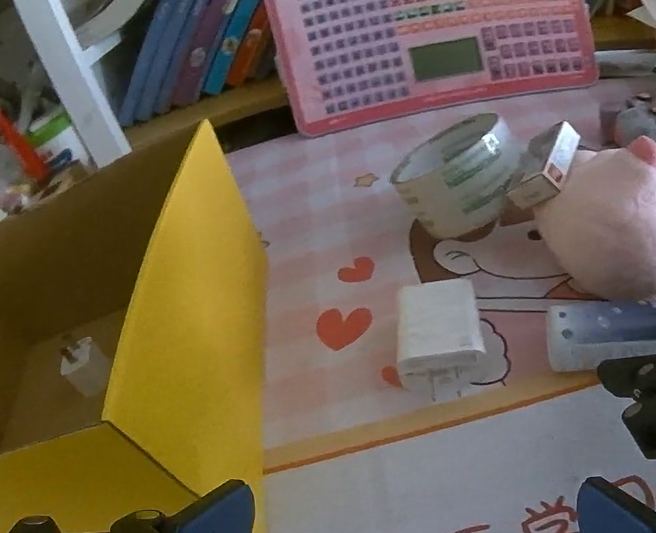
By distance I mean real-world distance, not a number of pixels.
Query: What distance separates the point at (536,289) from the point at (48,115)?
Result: My estimate is 63.5 cm.
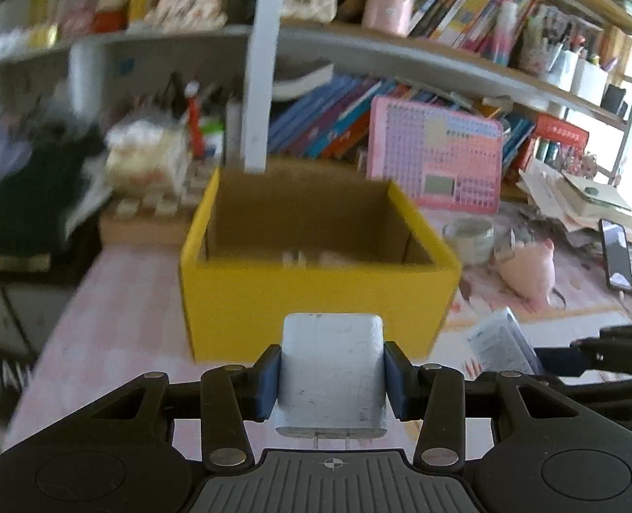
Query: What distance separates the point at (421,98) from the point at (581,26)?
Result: My estimate is 51.1 cm.
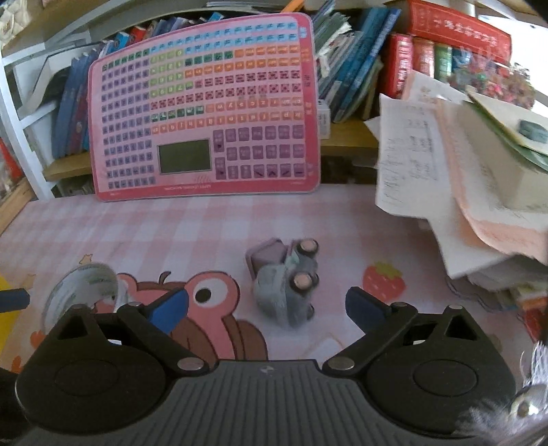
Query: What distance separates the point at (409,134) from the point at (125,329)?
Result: My estimate is 25.6 cm.
